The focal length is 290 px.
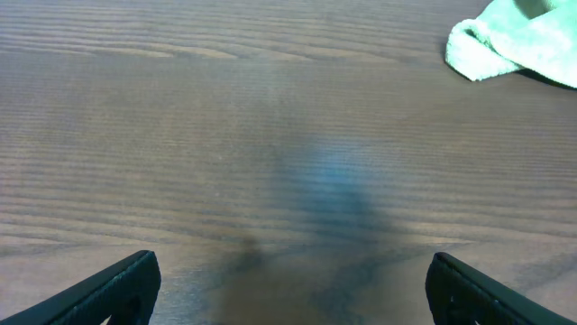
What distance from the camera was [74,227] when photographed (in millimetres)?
190

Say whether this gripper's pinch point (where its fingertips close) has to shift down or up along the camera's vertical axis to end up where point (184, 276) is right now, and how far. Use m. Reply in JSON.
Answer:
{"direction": "down", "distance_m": 0.035}

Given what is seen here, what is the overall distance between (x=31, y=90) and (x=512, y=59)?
44.2 centimetres

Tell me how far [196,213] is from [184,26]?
21.2 cm

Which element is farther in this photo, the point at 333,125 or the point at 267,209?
the point at 333,125

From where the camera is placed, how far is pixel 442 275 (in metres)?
0.086

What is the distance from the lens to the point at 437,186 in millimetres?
218

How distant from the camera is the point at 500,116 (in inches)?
10.14

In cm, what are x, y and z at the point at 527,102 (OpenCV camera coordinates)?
(22.0, -5.6, 26.9)

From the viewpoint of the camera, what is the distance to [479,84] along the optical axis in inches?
10.96

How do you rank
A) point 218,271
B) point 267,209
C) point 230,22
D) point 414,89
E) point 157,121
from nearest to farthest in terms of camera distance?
point 218,271, point 267,209, point 157,121, point 414,89, point 230,22

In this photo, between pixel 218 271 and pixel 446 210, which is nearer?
pixel 218 271

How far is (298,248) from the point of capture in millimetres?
189

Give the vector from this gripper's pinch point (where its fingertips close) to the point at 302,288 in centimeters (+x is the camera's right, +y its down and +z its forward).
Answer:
(0.8, 4.2, 8.2)

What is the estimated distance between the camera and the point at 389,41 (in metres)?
0.307

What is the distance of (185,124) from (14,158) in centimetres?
12.4

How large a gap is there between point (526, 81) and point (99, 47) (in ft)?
1.372

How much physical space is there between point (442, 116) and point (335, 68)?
4.16 inches

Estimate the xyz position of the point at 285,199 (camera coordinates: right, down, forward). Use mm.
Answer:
(-4, 25, 207)

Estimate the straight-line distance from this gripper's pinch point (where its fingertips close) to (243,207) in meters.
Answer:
0.112

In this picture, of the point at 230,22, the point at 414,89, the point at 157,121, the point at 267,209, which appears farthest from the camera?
the point at 230,22

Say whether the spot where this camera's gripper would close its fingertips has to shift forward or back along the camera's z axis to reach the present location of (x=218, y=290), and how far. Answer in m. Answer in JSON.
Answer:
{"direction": "forward", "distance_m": 0.079}

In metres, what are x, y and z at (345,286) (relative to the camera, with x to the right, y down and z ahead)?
(0.033, 0.076, 0.178)

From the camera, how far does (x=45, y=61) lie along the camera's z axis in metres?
0.267

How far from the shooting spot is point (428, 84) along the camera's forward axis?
0.275 metres

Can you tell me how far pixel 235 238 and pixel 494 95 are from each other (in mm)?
266
